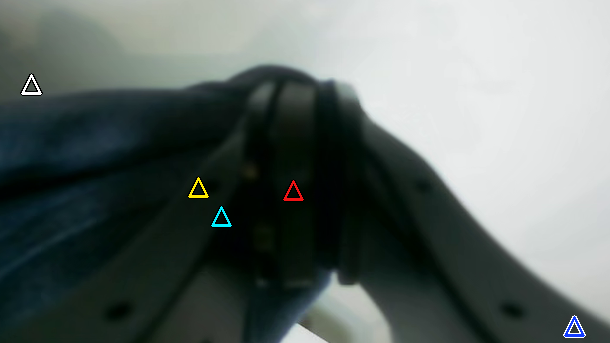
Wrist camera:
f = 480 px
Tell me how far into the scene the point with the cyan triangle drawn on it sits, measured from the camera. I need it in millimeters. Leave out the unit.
79
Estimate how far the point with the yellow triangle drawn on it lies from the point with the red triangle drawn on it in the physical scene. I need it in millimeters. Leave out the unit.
19
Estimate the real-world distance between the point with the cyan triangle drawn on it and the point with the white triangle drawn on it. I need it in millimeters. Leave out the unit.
682
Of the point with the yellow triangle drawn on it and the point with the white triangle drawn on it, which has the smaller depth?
point with the yellow triangle drawn on it
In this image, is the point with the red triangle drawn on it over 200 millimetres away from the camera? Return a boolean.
false
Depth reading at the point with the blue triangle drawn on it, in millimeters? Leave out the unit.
57
